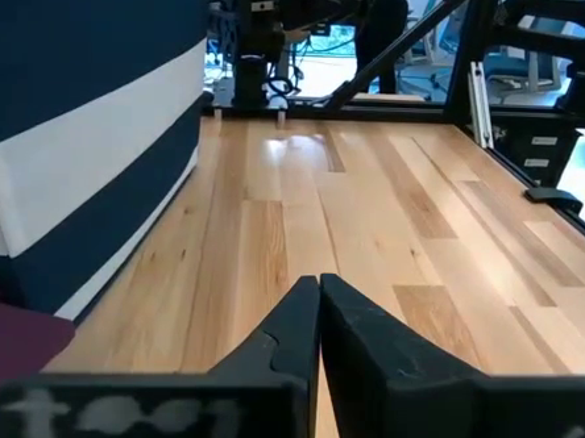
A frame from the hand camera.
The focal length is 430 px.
**how far away is point (277, 109) from the camera in this shot**
About 73.0 centimetres from the camera.

**Work out how far point (214, 91) is from the camera's viewpoint.**
Its depth is about 75.7 centimetres.

**Say the depth of point (522, 36).**
Depth: 72.9 centimetres.

**distance from camera to point (567, 342)?**
About 32.3 centimetres.

**Depth estimate for point (74, 151), please.**
It's about 25.3 centimetres away.

**Please report the distance between the lens and point (459, 124).**
It's 76.8 centimetres away.

**the depth at point (28, 141)?**
It's roughly 21.2 centimetres from the lens.

**Can you estimate how far point (522, 36) is from point (28, 141)?**
78.6 centimetres or so.

